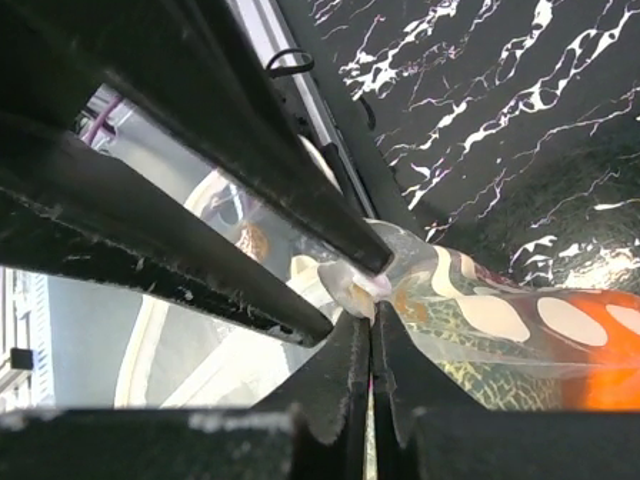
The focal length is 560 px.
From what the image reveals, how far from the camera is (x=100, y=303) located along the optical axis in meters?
0.700

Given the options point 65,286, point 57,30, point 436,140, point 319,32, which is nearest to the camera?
point 57,30

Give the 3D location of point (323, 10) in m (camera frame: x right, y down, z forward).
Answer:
(0.004, -0.248, 0.605)

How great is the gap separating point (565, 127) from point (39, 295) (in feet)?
2.330

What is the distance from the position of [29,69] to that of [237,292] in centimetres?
5.3

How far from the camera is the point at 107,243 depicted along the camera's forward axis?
9.6 centimetres

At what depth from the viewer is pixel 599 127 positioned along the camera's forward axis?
1.235ft

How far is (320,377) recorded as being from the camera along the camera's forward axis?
0.092 meters

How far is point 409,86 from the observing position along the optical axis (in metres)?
0.497

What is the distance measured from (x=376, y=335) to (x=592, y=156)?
0.324 m

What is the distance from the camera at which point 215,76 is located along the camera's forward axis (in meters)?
0.087

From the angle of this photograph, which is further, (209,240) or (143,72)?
(209,240)

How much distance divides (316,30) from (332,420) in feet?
1.921

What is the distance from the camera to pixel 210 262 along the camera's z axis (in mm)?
107

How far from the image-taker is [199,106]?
87 millimetres

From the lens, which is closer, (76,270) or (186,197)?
(76,270)

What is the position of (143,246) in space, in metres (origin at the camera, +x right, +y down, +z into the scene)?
(-0.029, 0.001, 0.096)

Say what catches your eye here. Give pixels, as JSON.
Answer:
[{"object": "zip-top bag", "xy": [557, 317]}]
